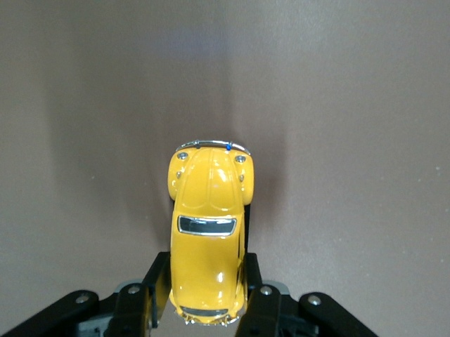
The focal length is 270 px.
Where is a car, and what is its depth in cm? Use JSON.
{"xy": [211, 175], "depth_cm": 13.6}
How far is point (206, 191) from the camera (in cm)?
13.5
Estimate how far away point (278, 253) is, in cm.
17.0
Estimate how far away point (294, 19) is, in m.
0.15
